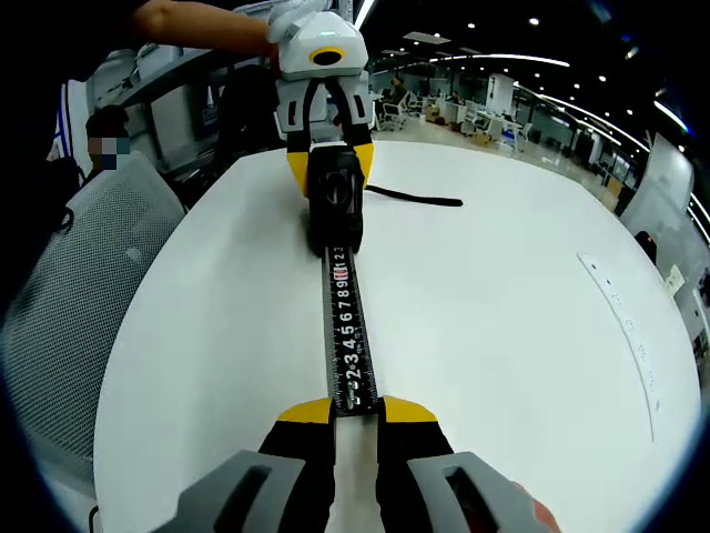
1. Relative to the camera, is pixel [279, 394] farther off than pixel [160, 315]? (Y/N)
N.
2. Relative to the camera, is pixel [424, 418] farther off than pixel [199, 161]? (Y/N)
N.
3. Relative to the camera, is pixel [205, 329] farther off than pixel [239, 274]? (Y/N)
N.
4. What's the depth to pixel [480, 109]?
3.185 metres.
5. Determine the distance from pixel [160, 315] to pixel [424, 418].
0.228 metres.
